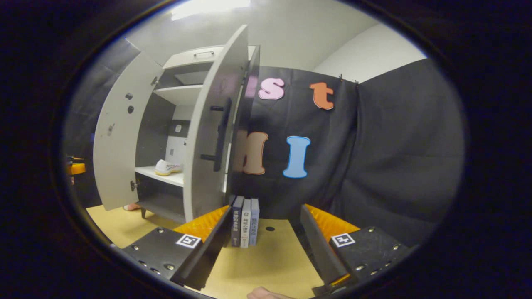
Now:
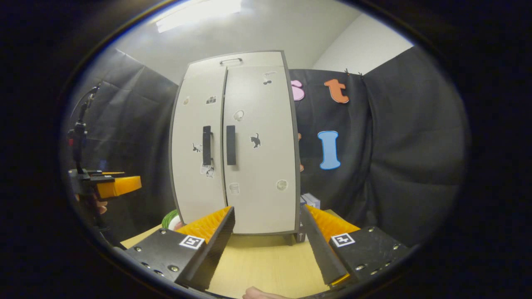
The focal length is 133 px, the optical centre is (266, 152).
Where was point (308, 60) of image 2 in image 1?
[309, 63]
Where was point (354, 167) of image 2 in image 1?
[322, 181]
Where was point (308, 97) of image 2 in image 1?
[286, 98]
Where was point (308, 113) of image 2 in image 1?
[282, 114]
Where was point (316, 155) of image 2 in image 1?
[281, 160]
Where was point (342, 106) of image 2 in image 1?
[324, 112]
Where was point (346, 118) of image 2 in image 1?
[325, 127]
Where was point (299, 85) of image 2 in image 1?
[281, 84]
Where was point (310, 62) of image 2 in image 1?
[310, 66]
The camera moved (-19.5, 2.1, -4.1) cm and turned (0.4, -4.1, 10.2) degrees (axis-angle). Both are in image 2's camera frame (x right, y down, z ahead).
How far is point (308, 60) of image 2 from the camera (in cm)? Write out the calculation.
In image 1: (309, 63)
Lens distortion: too large to triangulate
Depth by eye ≈ 176.9 cm
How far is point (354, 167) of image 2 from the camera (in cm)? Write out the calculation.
In image 1: (322, 181)
Lens distortion: too large to triangulate
Depth by eye ≈ 89.6 cm
